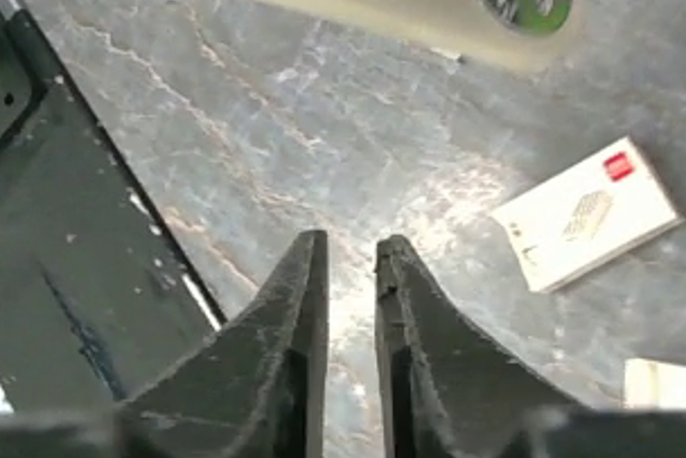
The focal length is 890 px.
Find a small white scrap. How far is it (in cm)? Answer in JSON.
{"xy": [599, 208], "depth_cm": 29.0}
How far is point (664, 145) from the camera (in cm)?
29.9
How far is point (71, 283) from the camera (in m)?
0.40
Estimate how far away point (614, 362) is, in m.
0.30
